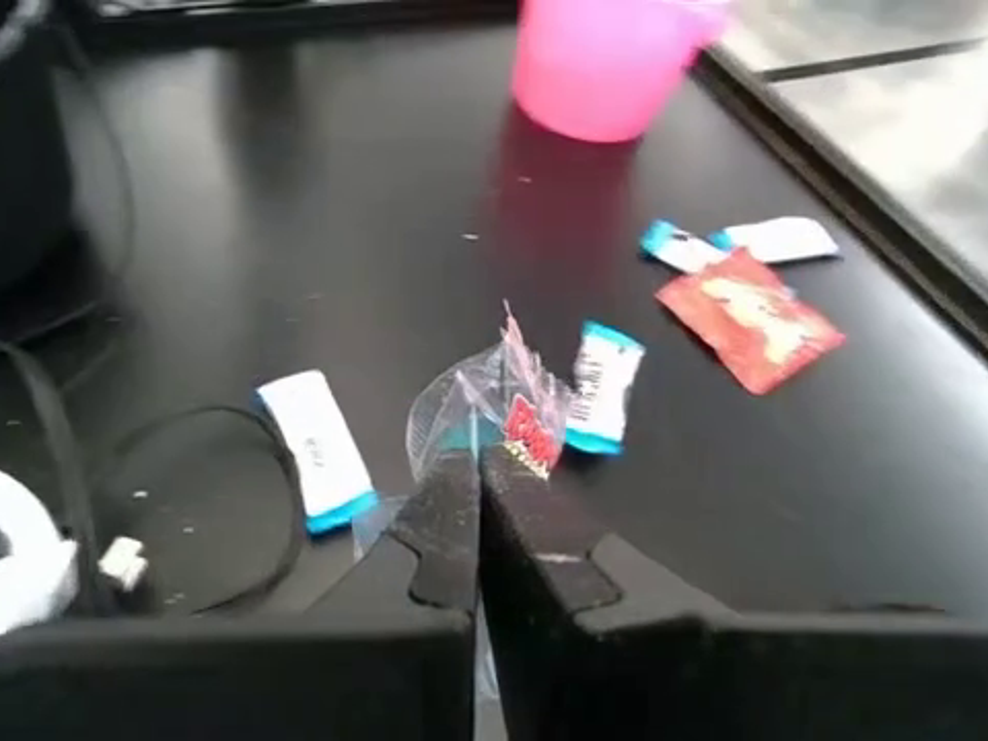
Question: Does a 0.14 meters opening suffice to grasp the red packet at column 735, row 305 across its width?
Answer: Yep.

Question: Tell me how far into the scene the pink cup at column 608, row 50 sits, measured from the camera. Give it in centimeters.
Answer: About 44.9 centimeters.

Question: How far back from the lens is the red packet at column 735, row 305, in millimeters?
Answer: About 411 millimeters.

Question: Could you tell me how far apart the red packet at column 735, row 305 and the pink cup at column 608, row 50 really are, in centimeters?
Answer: About 19.2 centimeters.

